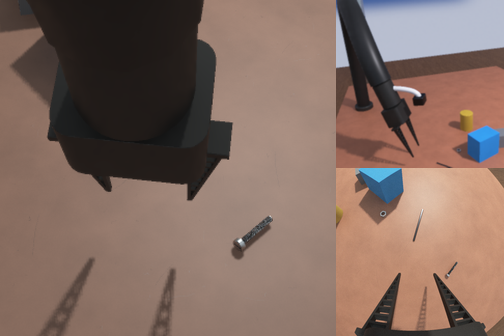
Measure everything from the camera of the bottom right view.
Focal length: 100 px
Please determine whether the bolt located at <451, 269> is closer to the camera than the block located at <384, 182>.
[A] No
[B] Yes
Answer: A
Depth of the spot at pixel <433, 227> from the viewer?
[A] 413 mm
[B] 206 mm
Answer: B
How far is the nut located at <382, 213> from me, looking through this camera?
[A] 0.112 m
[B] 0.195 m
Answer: B
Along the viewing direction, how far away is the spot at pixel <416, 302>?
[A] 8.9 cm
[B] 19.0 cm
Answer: B
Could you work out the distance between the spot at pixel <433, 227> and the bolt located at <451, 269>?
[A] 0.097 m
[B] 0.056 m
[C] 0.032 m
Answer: A
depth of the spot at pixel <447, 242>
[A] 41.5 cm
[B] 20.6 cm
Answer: B
